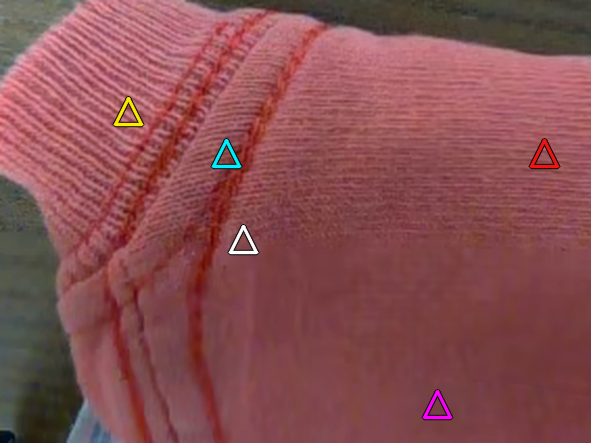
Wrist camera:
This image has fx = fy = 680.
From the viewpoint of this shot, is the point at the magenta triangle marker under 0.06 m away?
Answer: No
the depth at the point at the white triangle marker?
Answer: Approximately 0.086 m
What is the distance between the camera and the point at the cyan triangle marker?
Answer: Approximately 0.085 m
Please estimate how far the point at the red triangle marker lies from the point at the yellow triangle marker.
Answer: Approximately 0.053 m
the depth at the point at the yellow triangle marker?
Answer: Approximately 0.086 m
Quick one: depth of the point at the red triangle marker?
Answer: Approximately 0.087 m
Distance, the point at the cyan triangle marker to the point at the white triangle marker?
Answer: Approximately 0.011 m
